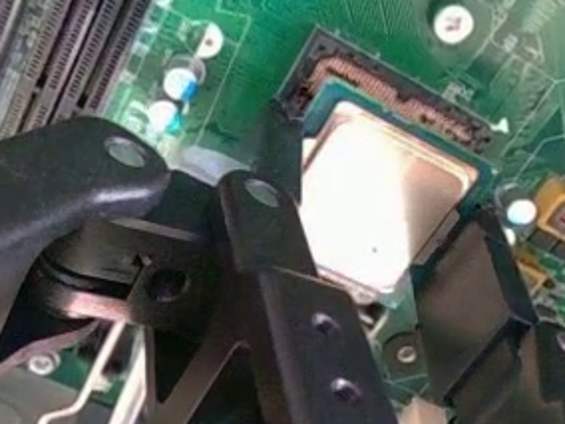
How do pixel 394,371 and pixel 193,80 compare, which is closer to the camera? Pixel 193,80.
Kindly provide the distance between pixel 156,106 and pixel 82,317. 5.8 cm.
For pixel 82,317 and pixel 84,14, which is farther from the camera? Pixel 84,14.
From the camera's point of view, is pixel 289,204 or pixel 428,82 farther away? Pixel 428,82.
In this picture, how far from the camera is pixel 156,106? 15.3 cm.
